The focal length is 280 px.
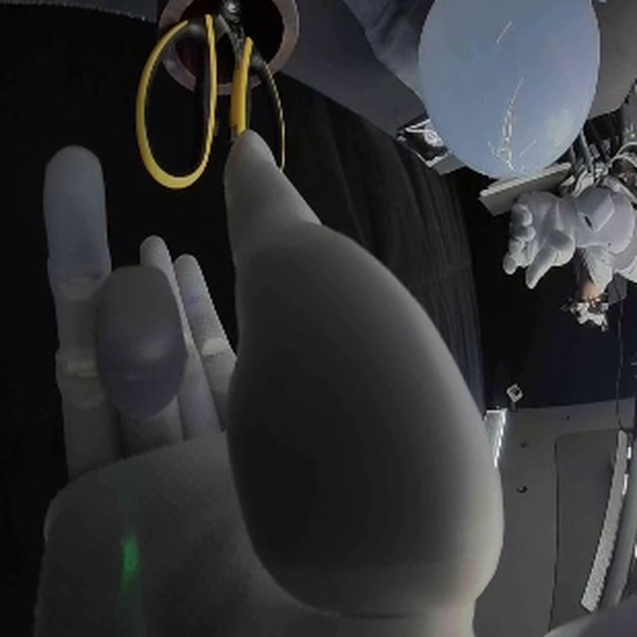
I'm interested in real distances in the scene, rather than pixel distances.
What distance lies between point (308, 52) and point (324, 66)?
0.035 meters

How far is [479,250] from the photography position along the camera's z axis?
2.631 metres

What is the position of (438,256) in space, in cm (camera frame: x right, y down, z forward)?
(75.2, -29.6, 165.2)

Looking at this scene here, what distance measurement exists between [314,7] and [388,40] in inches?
4.16

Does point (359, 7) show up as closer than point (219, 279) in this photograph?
Yes

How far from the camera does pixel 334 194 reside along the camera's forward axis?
2.798ft

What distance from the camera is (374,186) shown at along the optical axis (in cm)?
106.8

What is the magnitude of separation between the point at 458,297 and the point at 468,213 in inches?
42.71

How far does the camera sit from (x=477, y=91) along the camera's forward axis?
0.182 metres

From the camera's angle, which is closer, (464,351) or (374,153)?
(374,153)

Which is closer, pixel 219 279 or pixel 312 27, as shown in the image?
pixel 312 27

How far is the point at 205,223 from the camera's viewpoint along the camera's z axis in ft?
1.607

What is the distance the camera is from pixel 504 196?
153.1 centimetres

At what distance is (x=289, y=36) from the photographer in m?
0.134

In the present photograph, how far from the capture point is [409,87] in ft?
1.227

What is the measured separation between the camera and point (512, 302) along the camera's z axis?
2.502 m

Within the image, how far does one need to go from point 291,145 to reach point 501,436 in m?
2.759

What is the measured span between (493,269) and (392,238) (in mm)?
2063

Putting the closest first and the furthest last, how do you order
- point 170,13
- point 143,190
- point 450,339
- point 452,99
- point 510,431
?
point 170,13 → point 452,99 → point 143,190 → point 450,339 → point 510,431

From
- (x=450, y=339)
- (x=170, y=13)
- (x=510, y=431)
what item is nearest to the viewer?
(x=170, y=13)

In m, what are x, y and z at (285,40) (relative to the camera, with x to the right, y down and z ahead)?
(-0.016, -0.137, 0.136)

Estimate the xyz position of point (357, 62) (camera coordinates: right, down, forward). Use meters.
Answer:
(0.061, -0.268, 0.307)

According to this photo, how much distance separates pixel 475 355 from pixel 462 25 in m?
2.612
